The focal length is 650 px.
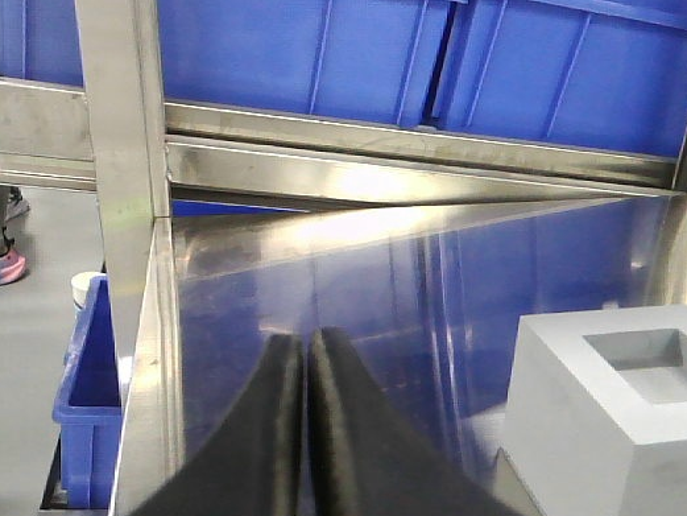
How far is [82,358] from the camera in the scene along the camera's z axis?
0.92 meters

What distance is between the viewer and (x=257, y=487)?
0.239 ft

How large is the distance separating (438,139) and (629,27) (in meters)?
0.25

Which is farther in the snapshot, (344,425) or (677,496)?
(677,496)

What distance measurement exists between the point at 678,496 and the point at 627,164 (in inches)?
21.91

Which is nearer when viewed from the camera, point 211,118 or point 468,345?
point 468,345

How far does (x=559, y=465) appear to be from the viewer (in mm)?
305

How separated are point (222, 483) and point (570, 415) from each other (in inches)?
9.81

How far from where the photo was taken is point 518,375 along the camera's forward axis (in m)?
0.33

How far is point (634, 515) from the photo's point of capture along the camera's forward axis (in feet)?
0.87

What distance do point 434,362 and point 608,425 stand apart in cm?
16.5

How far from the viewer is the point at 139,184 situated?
58.4 centimetres

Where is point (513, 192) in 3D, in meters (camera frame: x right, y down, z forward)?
(0.179, -0.070, 0.700)

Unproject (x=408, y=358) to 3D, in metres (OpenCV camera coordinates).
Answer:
(0.041, 0.064, 0.428)

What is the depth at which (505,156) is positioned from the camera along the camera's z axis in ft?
2.35

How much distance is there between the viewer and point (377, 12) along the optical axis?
65.7cm

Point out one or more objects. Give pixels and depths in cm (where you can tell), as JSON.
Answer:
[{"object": "shelf", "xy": [421, 148], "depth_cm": 69.1}, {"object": "table", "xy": [421, 267]}]

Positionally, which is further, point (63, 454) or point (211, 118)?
point (63, 454)
